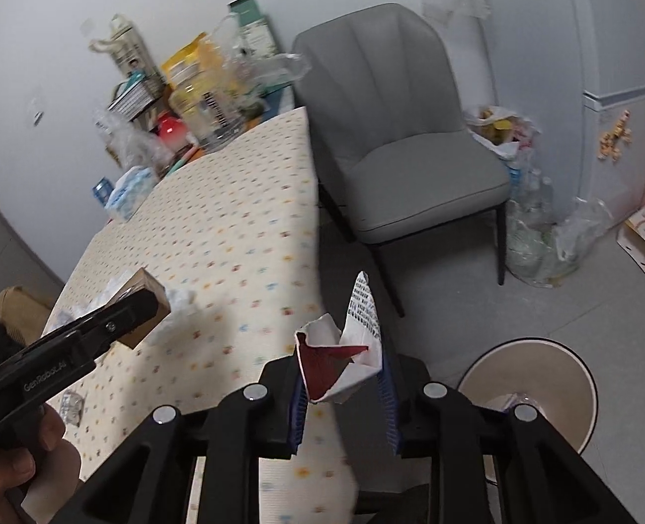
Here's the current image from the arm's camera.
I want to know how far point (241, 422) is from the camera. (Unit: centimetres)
About 6.5cm.
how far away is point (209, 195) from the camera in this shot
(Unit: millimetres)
About 450mm.
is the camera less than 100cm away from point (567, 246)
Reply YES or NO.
YES.
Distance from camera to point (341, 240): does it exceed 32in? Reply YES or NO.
YES.
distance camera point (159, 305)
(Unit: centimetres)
About 17.5cm.
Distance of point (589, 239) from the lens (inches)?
About 25.3in.
